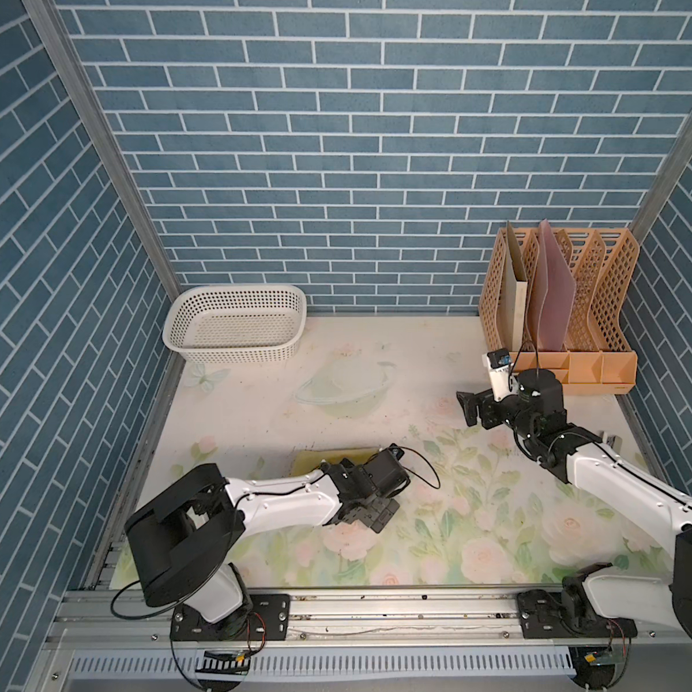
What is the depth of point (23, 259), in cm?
68.0
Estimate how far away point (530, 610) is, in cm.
75.3
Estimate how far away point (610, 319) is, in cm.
113.0
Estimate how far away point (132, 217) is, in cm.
98.9
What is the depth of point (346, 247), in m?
1.09
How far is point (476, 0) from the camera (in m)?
0.71
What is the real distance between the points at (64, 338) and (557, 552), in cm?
101.4
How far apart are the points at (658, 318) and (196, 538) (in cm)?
104.9
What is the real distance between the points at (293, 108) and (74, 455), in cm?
78.9
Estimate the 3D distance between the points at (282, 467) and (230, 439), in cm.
14.0
